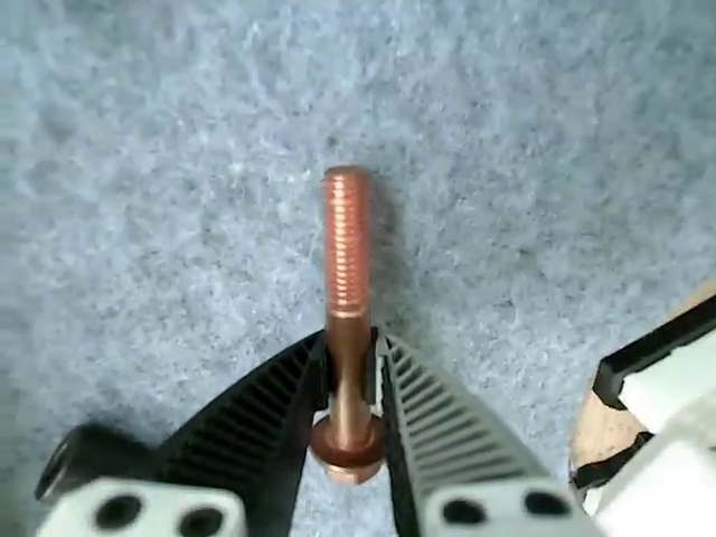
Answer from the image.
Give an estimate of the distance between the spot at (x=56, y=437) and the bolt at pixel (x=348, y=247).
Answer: 3.7 in
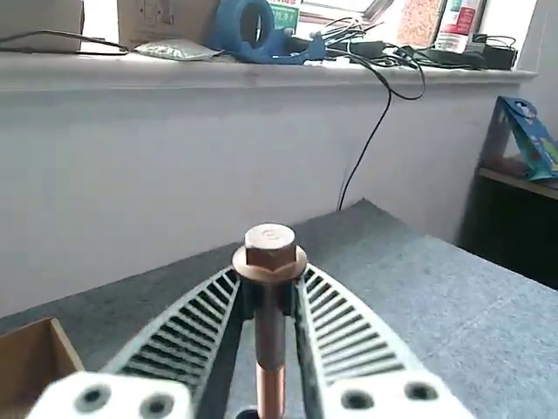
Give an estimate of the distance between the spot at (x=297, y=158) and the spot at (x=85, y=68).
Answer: 13.9 in
